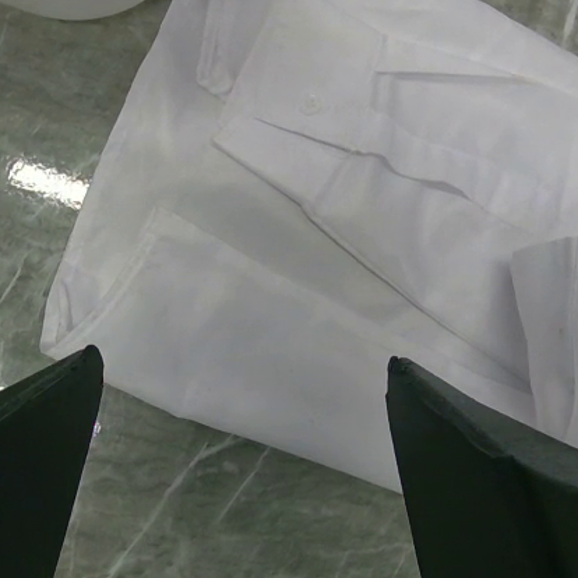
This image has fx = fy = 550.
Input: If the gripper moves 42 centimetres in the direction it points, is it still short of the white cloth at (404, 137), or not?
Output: no
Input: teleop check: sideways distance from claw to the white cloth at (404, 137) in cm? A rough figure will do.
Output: Roughly 8 centimetres right.
